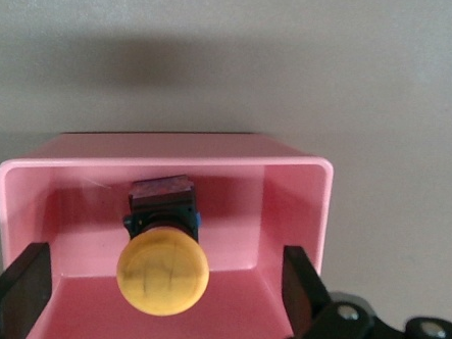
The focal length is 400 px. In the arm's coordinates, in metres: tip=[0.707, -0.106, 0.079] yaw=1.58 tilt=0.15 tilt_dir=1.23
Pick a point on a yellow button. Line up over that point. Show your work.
Yellow button: at (161, 272)
Spot straight below the gripper: (170, 255)
Gap right in the picture ≈ -0.004 m
Gap up in the picture ≈ -0.006 m
Picture right, in the arm's axes = (cos(yaw), sin(yaw)) = (cos(1.58), sin(1.58)) = (-0.009, 1.000)
Picture up, in the arm's axes = (-sin(yaw), cos(yaw)) = (-1.000, -0.009)
Move = gap right × picture right + gap up × picture up = -0.004 × (-0.009, 1.000) + (-0.006) × (-1.000, -0.009) = (0.006, -0.004) m
New position = tip + move = (0.707, -0.106) + (0.006, -0.004) = (0.713, -0.110) m
Distance to move = √(0.006² + (-0.004)²) = 0.007 m
Already lined up (within 0.02 m)? 0.007 < 0.02, so yes
